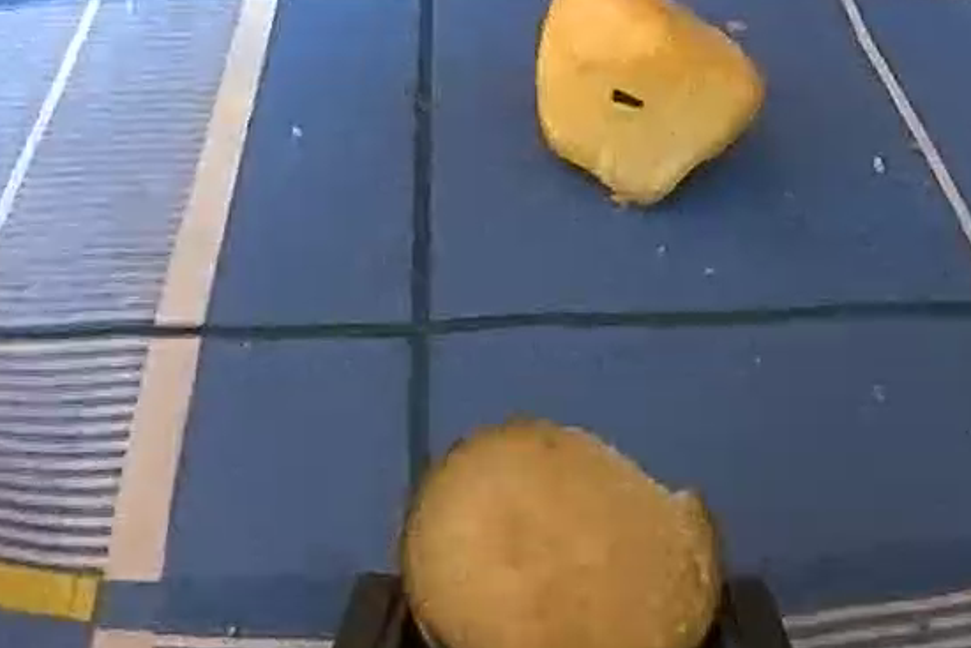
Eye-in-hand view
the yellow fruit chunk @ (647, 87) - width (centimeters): 3.7
